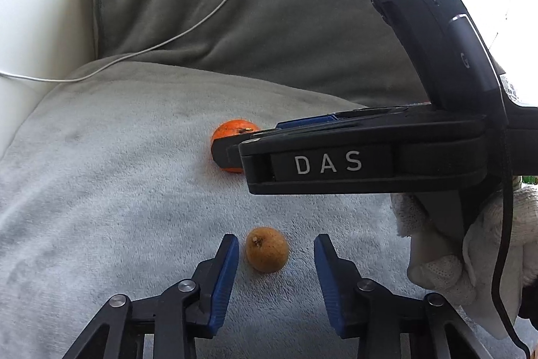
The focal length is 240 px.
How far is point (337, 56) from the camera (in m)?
0.290
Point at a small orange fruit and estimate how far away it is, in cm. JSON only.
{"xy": [267, 251], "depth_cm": 12.7}
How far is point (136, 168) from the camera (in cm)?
15.3
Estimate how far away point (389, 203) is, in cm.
20.2
